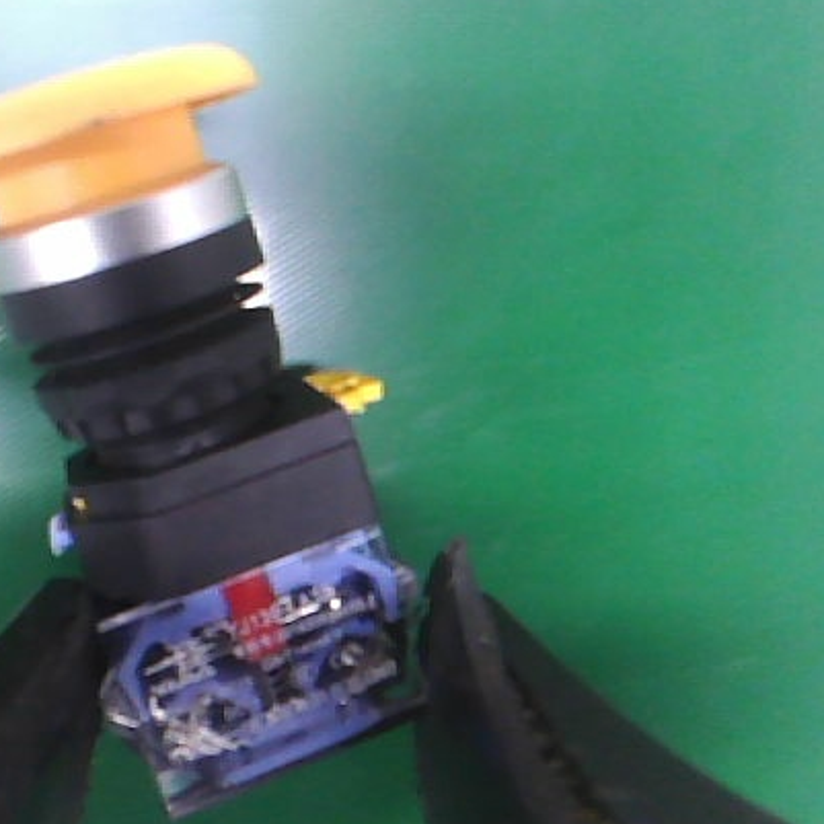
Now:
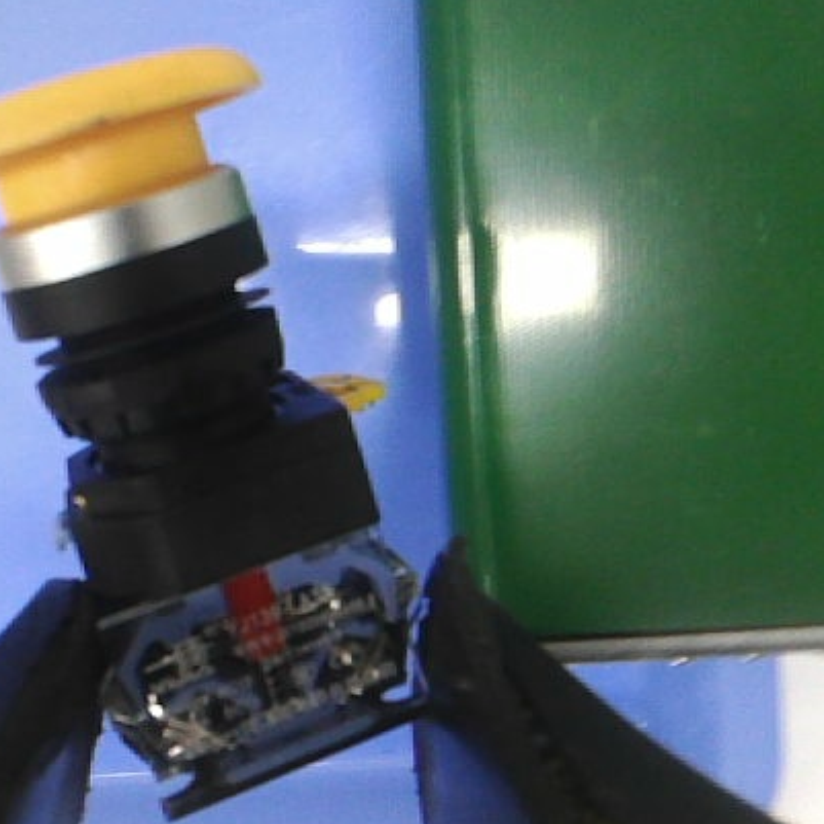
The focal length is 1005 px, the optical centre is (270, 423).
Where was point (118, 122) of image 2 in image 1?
moved
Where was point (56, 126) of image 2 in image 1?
moved
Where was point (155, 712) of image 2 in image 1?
moved
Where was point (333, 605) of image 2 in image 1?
moved
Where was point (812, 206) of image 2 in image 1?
out of view
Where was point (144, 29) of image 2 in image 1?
out of view
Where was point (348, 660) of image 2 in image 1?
moved
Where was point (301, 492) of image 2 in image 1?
moved
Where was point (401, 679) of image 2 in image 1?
moved
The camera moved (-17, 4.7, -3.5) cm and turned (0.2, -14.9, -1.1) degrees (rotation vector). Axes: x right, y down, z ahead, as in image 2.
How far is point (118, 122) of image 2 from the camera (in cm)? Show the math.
In image 1: it moved, so can't triangulate
Depth by eye ≈ 10.4 cm
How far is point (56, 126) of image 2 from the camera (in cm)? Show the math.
In image 1: it moved, so can't triangulate
Depth by eye ≈ 10.0 cm
